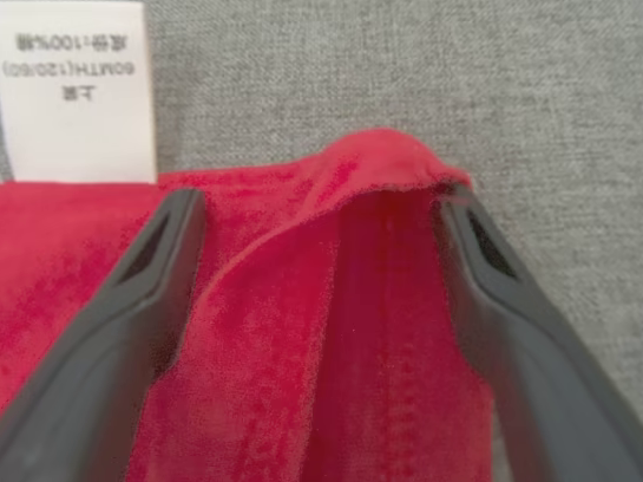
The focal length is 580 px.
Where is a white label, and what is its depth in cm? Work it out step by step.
Location: (67, 41)
Opposite edges: (73, 0), (73, 181)
Span in pixels = 181 - 0 = 181 px
Physical span ≈ 3.4 cm
Depth = focal length × physical span / span in pixels = 580 × 3.4 / 181 = 10.9 cm
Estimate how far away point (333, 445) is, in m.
0.095
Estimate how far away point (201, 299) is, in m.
0.101
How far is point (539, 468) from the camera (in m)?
0.066
